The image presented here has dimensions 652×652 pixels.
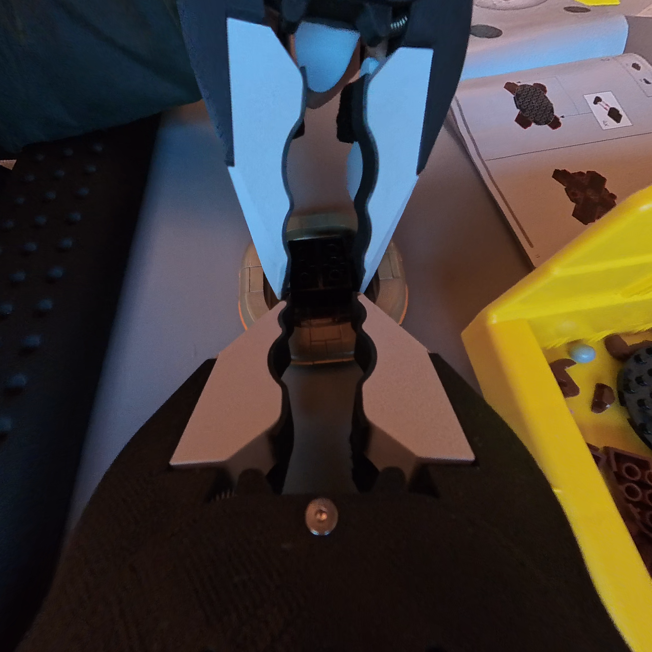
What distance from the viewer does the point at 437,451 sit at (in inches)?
2.56

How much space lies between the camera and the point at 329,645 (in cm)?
3.7

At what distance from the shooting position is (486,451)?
0.065 m

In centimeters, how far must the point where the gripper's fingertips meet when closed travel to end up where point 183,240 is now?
11.7

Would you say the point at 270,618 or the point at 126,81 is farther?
the point at 126,81

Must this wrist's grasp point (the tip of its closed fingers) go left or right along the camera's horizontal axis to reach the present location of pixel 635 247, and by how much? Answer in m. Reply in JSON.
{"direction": "right", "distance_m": 0.091}

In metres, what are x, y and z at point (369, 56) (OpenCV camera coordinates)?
(0.018, -0.113, 0.114)

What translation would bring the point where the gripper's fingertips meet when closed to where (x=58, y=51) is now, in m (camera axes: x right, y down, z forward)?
(-0.160, -0.153, 0.012)

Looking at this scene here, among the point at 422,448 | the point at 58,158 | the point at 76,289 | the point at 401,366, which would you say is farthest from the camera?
the point at 58,158

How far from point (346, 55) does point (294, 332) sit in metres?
0.122

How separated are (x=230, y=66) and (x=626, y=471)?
228 mm

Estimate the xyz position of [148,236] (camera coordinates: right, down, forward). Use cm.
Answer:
(-12.8, -6.5, 19.7)

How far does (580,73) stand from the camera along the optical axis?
0.763ft

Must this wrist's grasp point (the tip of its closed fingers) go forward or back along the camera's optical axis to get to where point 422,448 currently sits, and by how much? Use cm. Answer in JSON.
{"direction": "back", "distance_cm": 8.7}

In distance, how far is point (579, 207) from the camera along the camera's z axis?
0.186m

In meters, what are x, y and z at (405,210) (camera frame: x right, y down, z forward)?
(0.057, -0.082, 0.194)

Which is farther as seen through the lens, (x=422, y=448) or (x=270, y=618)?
(x=422, y=448)

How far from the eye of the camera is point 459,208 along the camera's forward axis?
0.192 meters

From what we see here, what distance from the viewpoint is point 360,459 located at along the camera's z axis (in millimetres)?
136

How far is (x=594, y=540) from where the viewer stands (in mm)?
81

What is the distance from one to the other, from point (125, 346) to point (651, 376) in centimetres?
28.2

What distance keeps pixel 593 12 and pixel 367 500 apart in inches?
17.59

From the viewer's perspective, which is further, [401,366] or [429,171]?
[429,171]

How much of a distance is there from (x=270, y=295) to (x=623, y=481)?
0.186 meters

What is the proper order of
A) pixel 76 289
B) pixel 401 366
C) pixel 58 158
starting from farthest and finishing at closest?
pixel 58 158, pixel 76 289, pixel 401 366

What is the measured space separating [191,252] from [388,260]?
13.5 centimetres

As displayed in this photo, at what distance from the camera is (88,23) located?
6.20 inches
